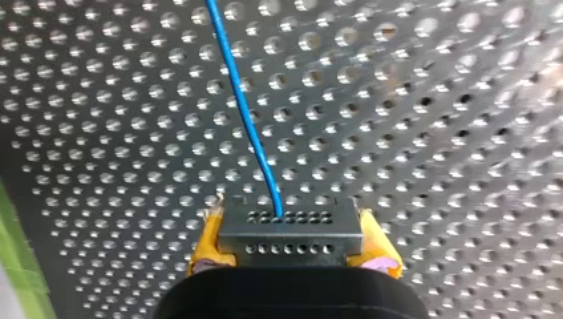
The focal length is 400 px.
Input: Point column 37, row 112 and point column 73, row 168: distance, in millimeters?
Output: roughly 46mm
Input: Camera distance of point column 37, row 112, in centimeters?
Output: roughly 28.4cm
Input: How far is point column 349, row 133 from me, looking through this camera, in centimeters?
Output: roughly 23.6cm
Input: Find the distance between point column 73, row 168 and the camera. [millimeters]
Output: roughly 302mm
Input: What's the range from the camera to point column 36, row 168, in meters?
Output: roughly 0.308m
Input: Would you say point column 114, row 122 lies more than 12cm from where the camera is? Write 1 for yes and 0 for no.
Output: 1
